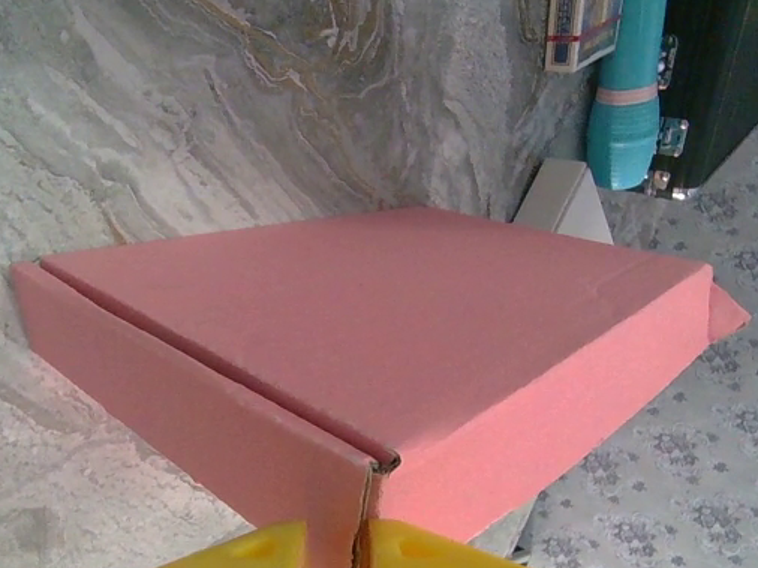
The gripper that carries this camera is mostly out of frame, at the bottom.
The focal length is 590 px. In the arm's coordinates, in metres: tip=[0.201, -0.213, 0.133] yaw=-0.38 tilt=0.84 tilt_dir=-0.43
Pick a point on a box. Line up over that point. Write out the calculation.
Box: pixel (408, 330)
Where the gripper would land: (225, 474)
Gap right in the image ≈ 0.052 m
Gap up in the image ≈ 0.011 m
Image right, in the arm's axes = (cos(yaw), sin(yaw)) = (cos(-0.38), sin(-0.38)) = (0.929, -0.371)
Image up, in the arm's axes = (-sin(yaw), cos(yaw)) = (0.371, 0.929)
Move = gap right × image right + gap up × image up = 0.052 × (0.929, -0.371) + 0.011 × (0.371, 0.929) = (0.052, -0.009) m
Target = tip + move = (0.201, -0.213) + (0.052, -0.009) = (0.253, -0.222) m
Length of the move = √(0.052² + (-0.009)²) = 0.053 m
Lined up to begin with (within 0.02 m)? 0.053 ≥ 0.02, so no
